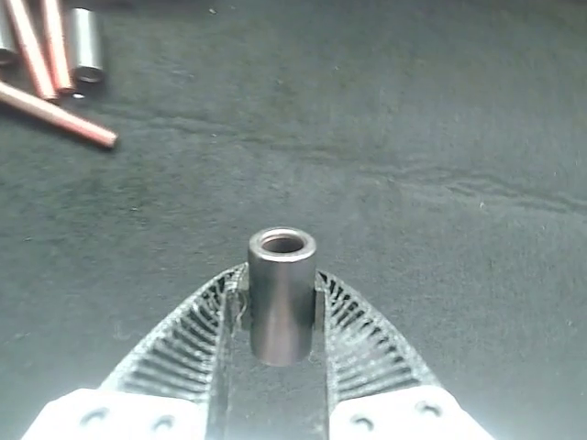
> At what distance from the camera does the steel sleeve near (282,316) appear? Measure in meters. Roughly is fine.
0.12 m
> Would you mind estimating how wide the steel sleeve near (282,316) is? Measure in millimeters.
19 mm
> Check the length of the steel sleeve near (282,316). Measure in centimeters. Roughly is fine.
4 cm
